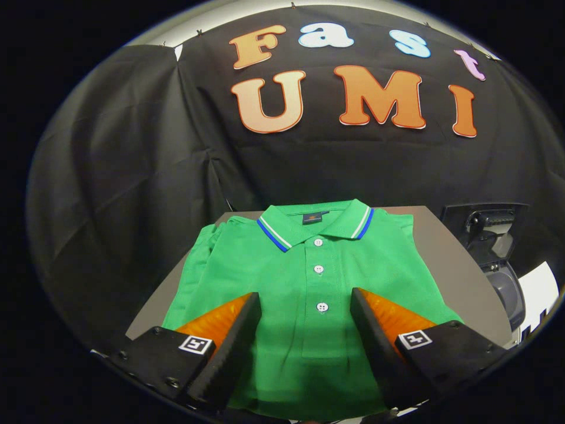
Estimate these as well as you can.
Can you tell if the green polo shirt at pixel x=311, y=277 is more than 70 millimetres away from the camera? Yes.
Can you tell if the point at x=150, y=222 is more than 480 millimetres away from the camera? Yes.
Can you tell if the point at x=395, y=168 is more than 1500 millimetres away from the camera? No.
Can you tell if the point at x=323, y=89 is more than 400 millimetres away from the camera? Yes.
